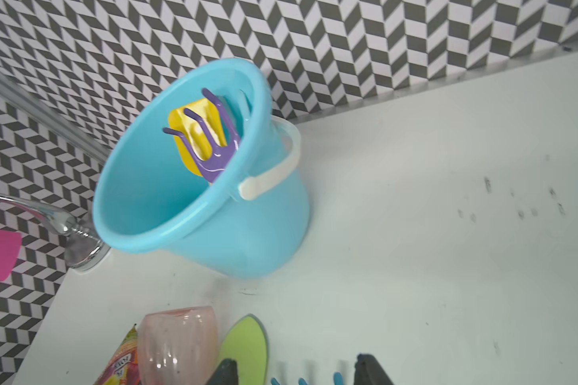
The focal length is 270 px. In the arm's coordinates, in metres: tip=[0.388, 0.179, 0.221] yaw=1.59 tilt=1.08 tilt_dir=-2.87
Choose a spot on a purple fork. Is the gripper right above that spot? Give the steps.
Purple fork: pixel (213, 165)
Going straight down, the gripper lands at: (369, 382)
Offset right in the image ~ -0.133 m
Offset up in the image ~ 0.215 m
Image right, in the arm's axes = (cos(yaw), sin(yaw)) = (cos(1.59), sin(1.59)) = (-0.019, 1.000)
Image up, in the arm's axes = (-sin(yaw), cos(yaw)) = (-1.000, -0.019)
Move = offset right * image right + offset up * image up = -0.133 * (-0.019, 1.000) + 0.215 * (-1.000, -0.019) = (-0.212, -0.137) m
Target = tip + move = (0.388, 0.179) + (-0.212, -0.137) = (0.176, 0.042) m
Distance to move = sqrt((-0.212)**2 + (-0.137)**2) = 0.252 m
Lined up (within 0.02 m)? 0.252 >= 0.02, so no
